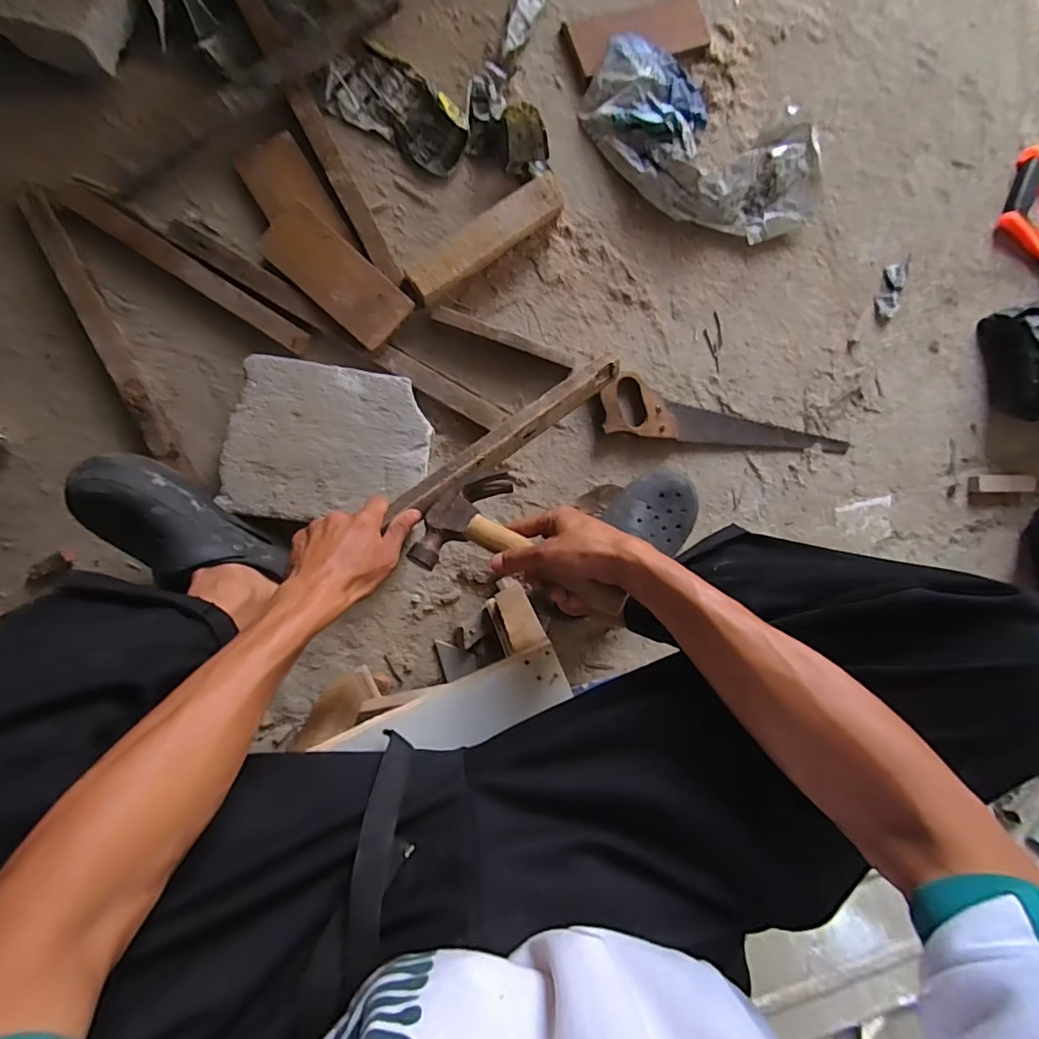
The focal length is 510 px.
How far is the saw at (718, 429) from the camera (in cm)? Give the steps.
Edges: (600, 405), (849, 444)
True size: about 38.3 cm
Apparent size = sqrt((849 - 600)^2 + (444 - 405)^2) = 252 px
Depth = focal length * true size / apparent size = 510 * 38.3 / 252 = 77.5 cm
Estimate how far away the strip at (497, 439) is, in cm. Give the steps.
Edges: (386, 522), (614, 359)
True size: about 31.3 cm
Apparent size = sqrt((614 - 386)^2 + (522 - 359)^2) = 280 px
Depth = focal length * true size / apparent size = 510 * 31.3 / 280 = 57.0 cm
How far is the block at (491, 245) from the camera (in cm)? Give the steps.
Edges: (410, 293), (559, 188)
True size: about 25.1 cm
Apparent size = sqrt((559 - 410)^2 + (293 - 188)^2) = 182 px
Depth = focal length * true size / apparent size = 510 * 25.1 / 182 = 70.3 cm
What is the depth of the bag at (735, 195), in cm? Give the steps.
Edges: (582, 96), (817, 202)
True size: about 37.0 cm
Apparent size = sqrt((817 - 582)^2 + (202 - 96)^2) = 258 px
Depth = focal length * true size / apparent size = 510 * 37.0 / 258 = 73.1 cm
